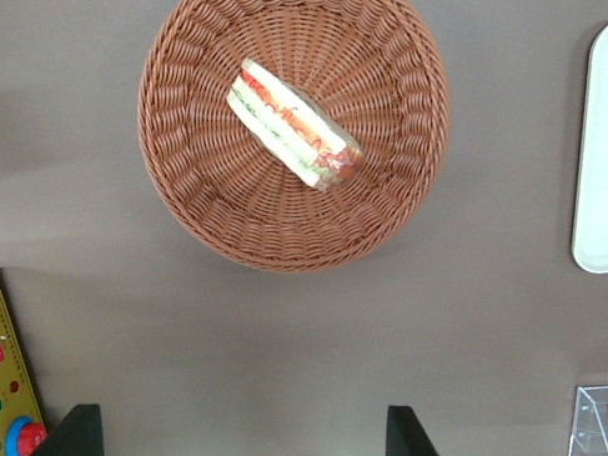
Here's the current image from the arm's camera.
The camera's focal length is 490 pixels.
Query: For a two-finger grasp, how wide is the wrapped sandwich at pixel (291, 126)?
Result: 2.1 in
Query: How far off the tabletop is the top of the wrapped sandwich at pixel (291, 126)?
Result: 5.2 in
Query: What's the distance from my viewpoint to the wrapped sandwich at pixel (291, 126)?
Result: 16.2 in
